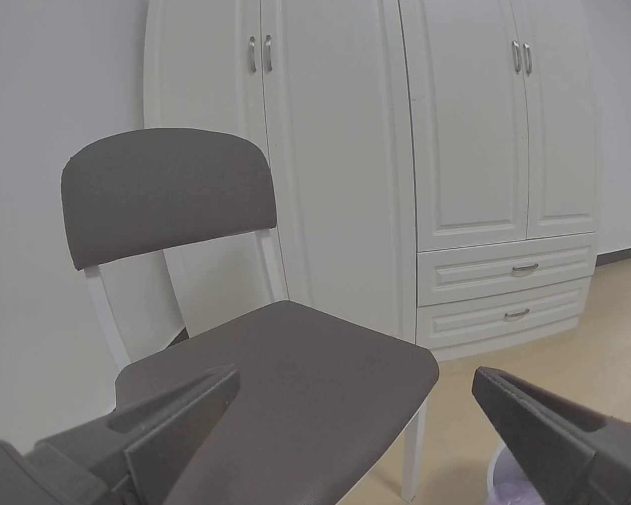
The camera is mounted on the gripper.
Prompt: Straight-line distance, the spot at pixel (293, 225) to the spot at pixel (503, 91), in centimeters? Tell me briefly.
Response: I'd say 76.2 cm.

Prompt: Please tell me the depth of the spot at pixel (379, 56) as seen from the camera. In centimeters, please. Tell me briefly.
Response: Roughly 58.3 cm from the viewpoint.

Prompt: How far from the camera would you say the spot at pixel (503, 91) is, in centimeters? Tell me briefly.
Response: Its depth is about 56.6 cm.

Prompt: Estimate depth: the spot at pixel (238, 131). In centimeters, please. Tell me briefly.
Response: Roughly 67.6 cm.

